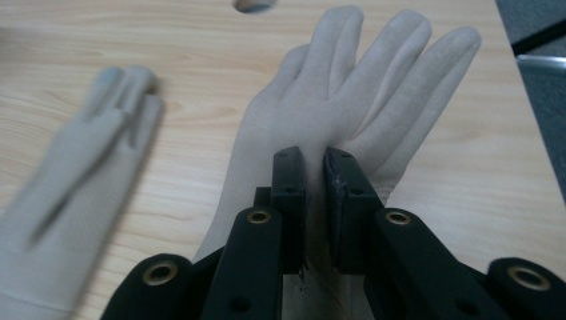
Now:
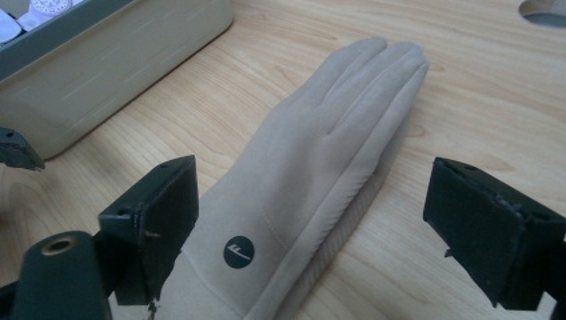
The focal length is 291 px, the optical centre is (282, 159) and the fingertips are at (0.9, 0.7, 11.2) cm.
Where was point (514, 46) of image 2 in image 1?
[233, 30]
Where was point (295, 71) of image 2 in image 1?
[67, 90]
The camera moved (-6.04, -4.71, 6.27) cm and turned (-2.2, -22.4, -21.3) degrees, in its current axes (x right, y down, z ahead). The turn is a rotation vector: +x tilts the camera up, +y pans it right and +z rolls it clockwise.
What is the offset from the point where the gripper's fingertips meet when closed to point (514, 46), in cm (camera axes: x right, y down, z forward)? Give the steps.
Same point in image 1: (233, 30)
Lens distortion: small
Without the rotation = (233, 30) rotated by (2.2, 22.4, 21.3) degrees = (402, 23)
Parallax in x = 402 - 514 = -112 px
Pixels from centre = 402 - 282 = 120 px
Depth = (focal length · move right - pixels from centre · move ahead) / parallax = (291 · (-6.04) - 120 · 6.27) / (-112) = (-1757.64 - 752.4) / (-112) = -2510.04 / (-112) = 22.4 cm
Right of the camera ≈ 18.1 cm
Down from the camera ≈ -8.9 cm
Offset = (right, down, depth) - fingertips = (18.1, -8.9, 22.4) - (0.9, 0.7, 11.2) = (17.2, -9.6, 11.2) cm
Would the fingertips close on that exact spot? no
